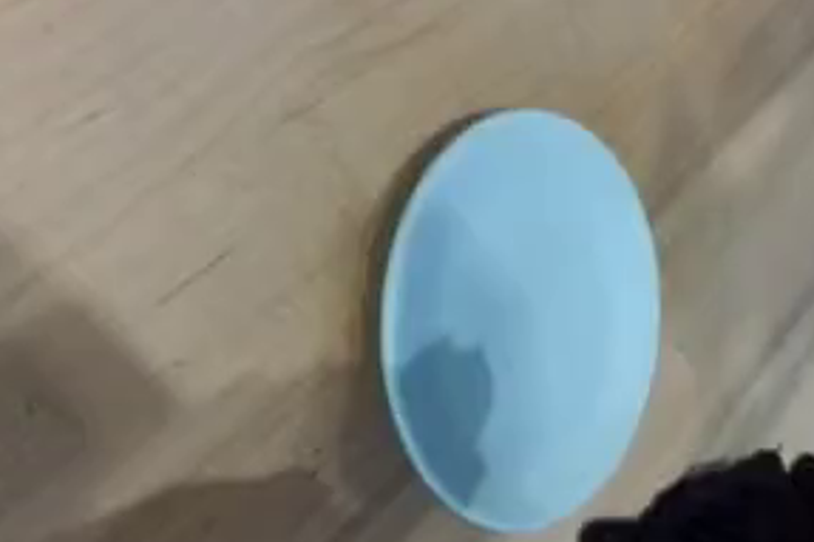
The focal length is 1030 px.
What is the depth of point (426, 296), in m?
0.25
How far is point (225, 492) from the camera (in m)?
0.22
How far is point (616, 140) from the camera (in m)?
0.32
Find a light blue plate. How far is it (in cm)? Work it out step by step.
Pixel: (523, 265)
Endpoints: (520, 112), (520, 529)
Size in the image = 529 - 112 = 417 px
Actual size ≈ 11.2 cm
Distance from the camera = focal length * actual size / size in the image = 1030 * 11.2 / 417 = 27.7 cm
